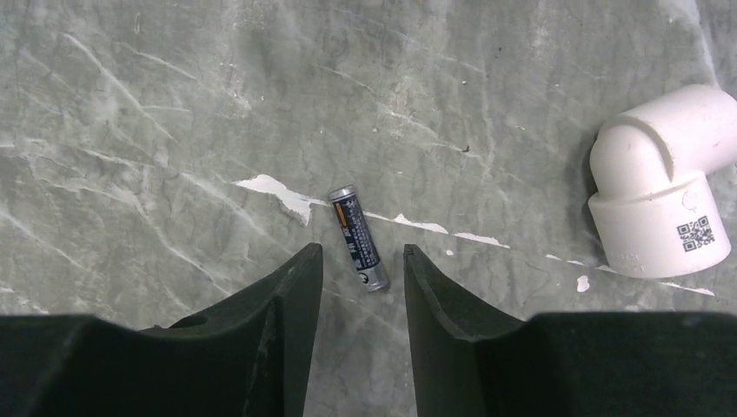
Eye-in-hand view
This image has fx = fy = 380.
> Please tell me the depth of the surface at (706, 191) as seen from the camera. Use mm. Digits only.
125
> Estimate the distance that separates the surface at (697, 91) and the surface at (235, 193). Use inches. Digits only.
6.8
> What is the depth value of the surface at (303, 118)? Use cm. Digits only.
14.8
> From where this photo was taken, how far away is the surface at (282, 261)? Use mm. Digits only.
153
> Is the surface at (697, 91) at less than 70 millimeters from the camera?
no
